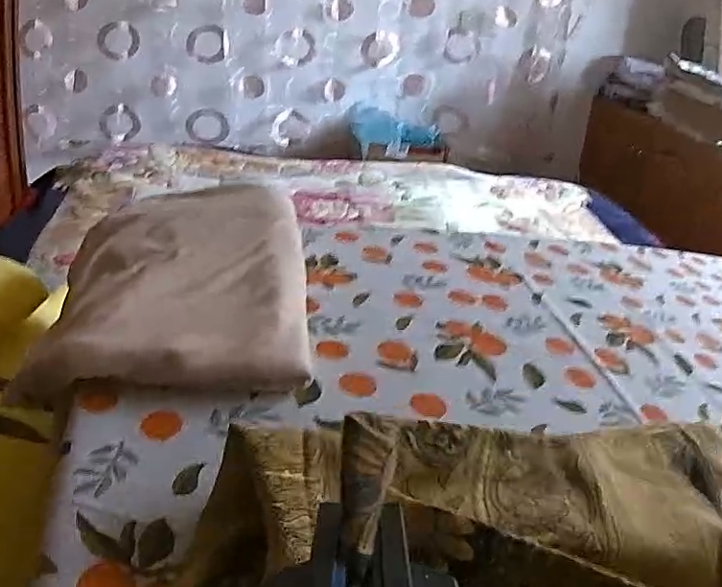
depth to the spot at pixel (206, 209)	0.4 m
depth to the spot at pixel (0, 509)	0.3 m
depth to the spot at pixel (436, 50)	2.0 m
